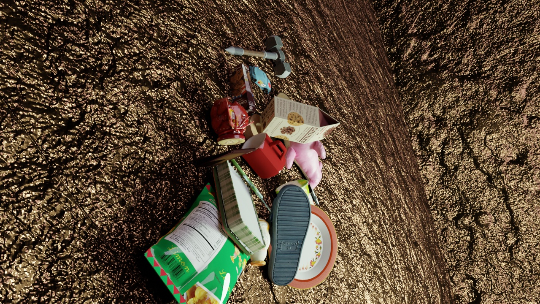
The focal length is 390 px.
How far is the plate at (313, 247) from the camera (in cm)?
106.7
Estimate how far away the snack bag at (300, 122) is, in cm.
111.5
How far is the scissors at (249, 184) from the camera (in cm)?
97.0
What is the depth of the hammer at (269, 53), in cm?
125.0
